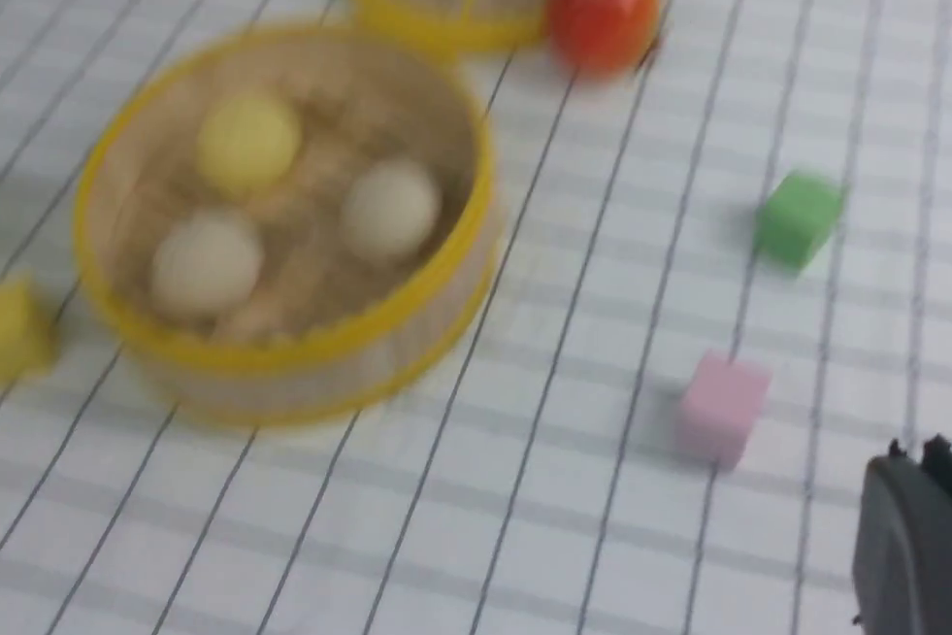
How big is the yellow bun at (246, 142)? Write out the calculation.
Real span ≈ 6.6 cm
Endpoints: (222, 192), (271, 94)
Span in pixels = √((271 - 222)² + (192 - 94)²) = 110 px
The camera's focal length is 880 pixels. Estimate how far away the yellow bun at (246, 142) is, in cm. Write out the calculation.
Depth = focal length · real span / span in pixels = 880 · 6.6 / 110 = 52.8 cm
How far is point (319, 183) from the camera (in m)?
0.528
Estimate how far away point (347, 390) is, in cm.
45.1
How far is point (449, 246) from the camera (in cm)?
45.4
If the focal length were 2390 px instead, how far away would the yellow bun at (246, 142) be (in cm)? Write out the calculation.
Depth = focal length · real span / span in pixels = 2390 · 6.6 / 110 = 143.4 cm
